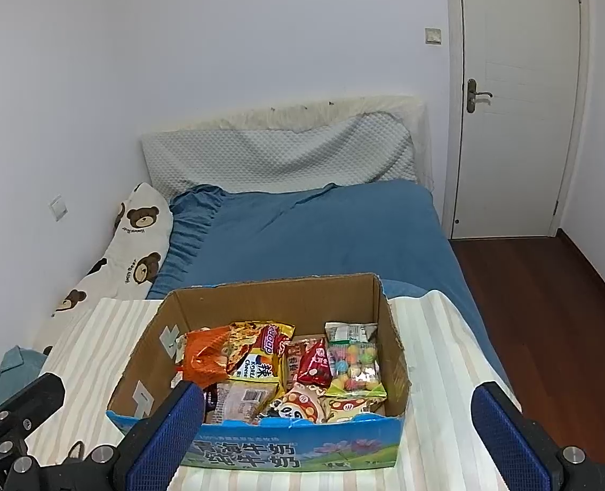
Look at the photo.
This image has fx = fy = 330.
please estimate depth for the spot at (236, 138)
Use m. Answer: Roughly 1.62 metres.
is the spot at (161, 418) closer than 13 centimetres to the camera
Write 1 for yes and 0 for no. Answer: 1
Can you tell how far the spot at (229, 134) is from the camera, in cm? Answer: Roughly 162 centimetres.
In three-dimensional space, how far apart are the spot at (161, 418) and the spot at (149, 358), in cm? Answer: Roughly 40 centimetres.
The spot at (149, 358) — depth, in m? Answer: Roughly 0.42 metres.
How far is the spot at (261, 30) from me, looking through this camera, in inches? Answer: Roughly 54 inches.
